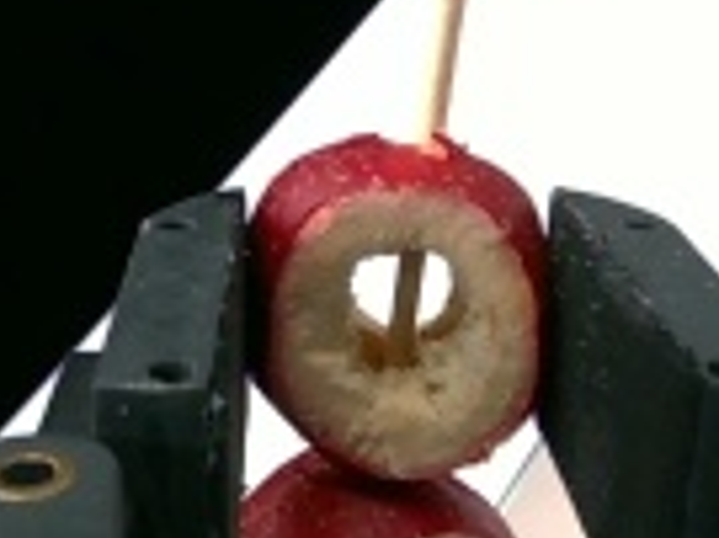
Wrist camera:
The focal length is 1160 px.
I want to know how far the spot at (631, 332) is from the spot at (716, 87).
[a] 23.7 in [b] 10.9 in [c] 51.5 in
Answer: b
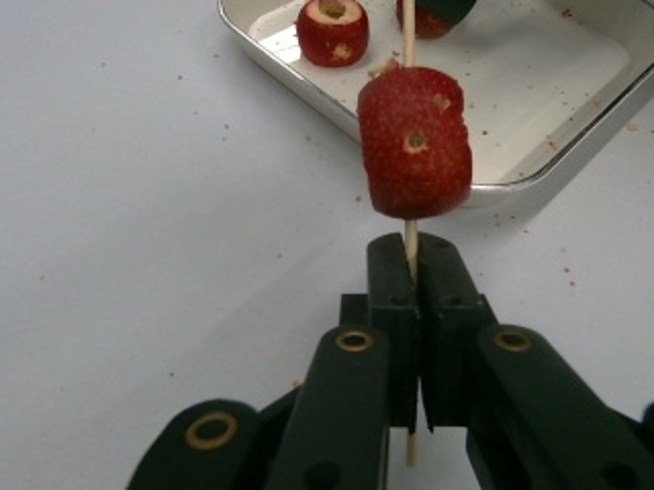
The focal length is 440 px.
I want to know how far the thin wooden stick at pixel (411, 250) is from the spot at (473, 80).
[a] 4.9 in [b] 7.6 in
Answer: a
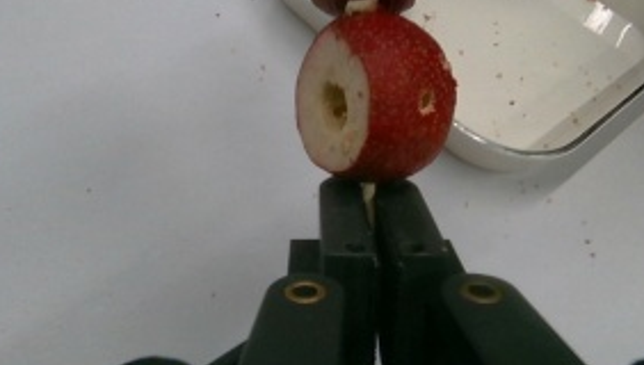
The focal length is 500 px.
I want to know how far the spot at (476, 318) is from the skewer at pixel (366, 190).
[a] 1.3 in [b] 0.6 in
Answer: a
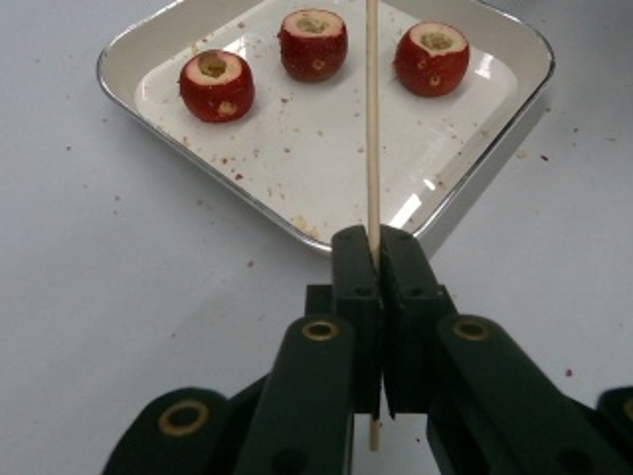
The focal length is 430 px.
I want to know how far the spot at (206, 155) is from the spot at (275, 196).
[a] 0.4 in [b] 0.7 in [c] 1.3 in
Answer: c
